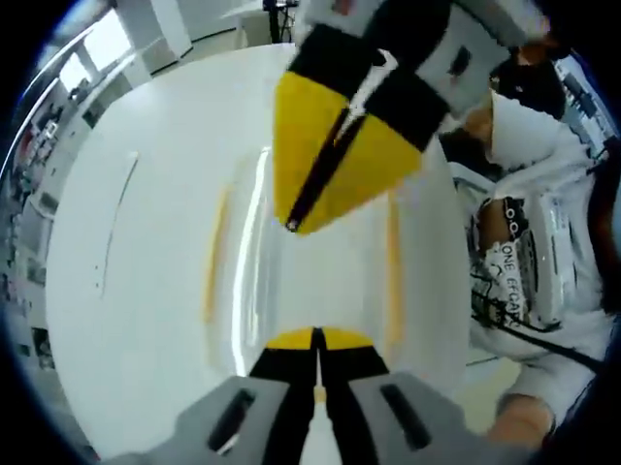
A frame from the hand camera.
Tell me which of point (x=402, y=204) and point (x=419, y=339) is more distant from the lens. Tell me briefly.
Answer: The farther one is point (x=402, y=204).
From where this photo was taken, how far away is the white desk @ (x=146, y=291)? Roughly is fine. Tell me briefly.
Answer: That's 20 cm.
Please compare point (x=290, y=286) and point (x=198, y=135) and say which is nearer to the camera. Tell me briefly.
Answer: Should be point (x=290, y=286).
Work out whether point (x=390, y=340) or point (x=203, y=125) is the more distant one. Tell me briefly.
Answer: That's point (x=203, y=125).
